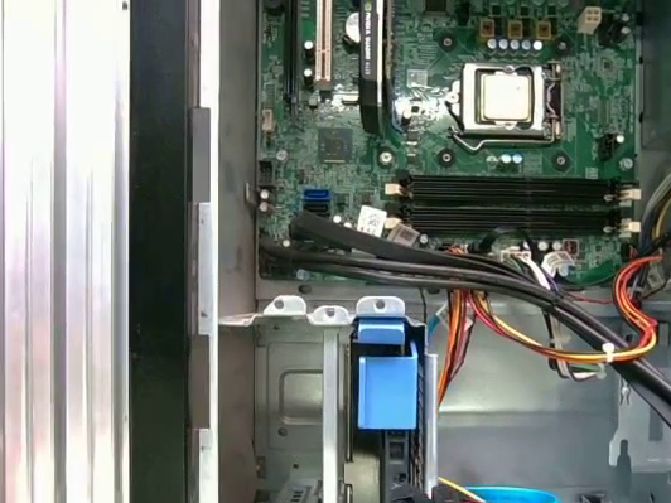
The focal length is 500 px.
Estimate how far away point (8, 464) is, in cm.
33.1
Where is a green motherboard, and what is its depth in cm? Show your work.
Pixel: (317, 148)
Edges: (257, 123), (636, 123)
Size in pixels = 636 - 257 = 379 px
Actual size ≈ 24.8 cm
Depth = focal length × actual size / size in pixels = 500 × 24.8 / 379 = 32.7 cm
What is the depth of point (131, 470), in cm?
16.1
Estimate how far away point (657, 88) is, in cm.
32.0
